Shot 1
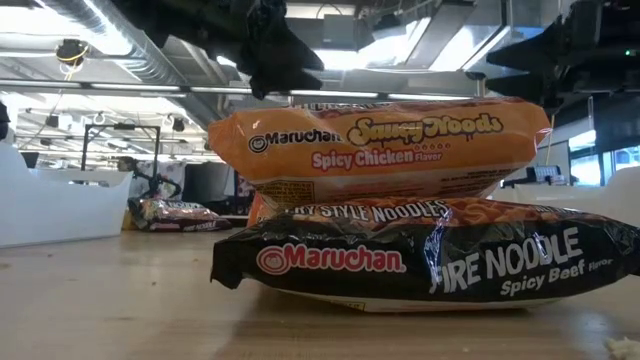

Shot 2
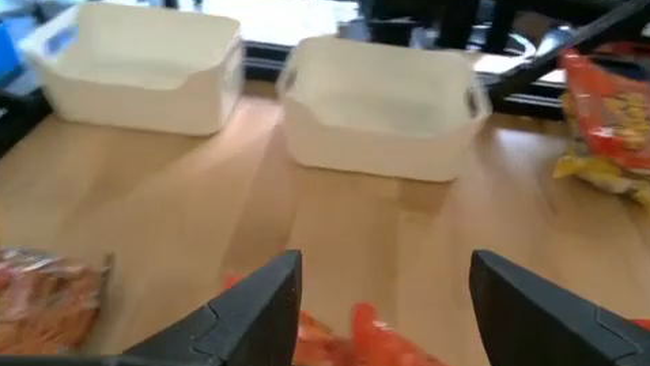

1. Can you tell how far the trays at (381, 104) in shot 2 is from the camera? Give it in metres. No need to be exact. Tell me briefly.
Somewhere near 0.53 meters.
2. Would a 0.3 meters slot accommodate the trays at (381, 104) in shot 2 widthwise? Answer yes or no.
Yes.
